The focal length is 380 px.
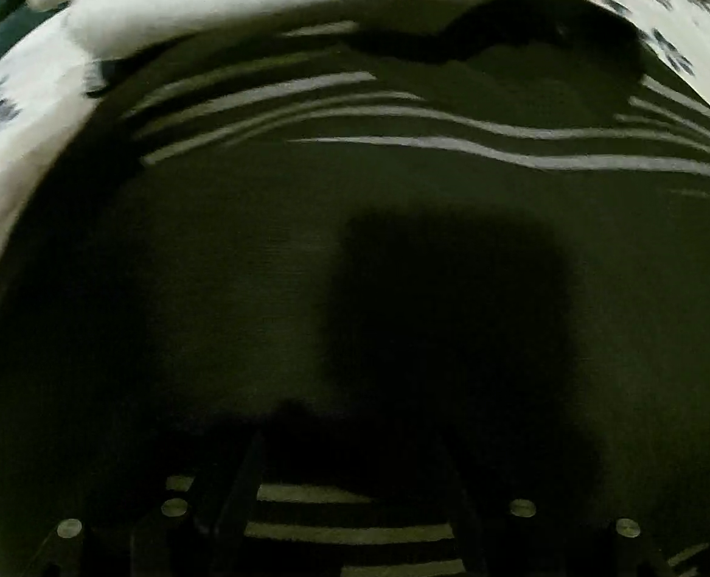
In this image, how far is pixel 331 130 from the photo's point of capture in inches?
5.45

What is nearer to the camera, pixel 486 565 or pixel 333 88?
pixel 486 565

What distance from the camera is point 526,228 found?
5.01 inches

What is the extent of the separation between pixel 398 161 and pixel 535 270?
64 mm

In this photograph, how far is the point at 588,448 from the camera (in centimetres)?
10.6

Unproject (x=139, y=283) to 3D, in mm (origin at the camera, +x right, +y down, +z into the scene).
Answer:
(-81, -4, 124)

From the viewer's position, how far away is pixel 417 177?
133mm

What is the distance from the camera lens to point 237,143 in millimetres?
138

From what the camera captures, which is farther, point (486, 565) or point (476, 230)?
point (476, 230)

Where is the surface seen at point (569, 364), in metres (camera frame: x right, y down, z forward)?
(0.076, 0.024, 0.114)

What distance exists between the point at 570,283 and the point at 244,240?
12.0 cm

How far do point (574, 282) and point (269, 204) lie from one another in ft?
0.378

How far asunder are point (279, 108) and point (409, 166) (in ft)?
0.192

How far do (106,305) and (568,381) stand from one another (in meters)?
0.173

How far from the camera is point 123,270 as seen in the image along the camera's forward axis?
126mm

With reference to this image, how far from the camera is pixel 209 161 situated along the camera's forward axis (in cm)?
13.7

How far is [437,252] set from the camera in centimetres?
12.6

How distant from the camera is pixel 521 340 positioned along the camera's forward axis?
4.60 inches

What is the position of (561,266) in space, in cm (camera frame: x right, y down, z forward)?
(7.6, -1.0, 12.4)

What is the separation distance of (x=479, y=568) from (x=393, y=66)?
179mm
